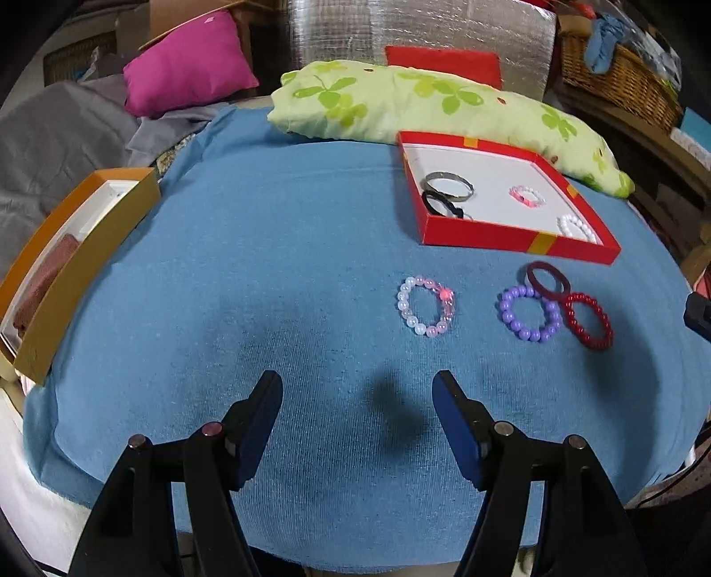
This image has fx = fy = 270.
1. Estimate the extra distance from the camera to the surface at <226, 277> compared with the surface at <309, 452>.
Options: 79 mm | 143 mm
79 mm
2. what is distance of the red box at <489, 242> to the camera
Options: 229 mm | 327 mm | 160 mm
229 mm
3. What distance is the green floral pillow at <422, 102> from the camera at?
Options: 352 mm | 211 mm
352 mm
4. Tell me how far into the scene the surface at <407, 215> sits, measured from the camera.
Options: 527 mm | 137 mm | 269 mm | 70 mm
269 mm
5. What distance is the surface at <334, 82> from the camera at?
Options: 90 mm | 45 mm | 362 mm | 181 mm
362 mm
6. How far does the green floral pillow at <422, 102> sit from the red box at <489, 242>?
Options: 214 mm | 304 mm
304 mm
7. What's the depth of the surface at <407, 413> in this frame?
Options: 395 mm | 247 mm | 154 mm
154 mm
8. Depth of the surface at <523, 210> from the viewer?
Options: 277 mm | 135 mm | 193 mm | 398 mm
277 mm
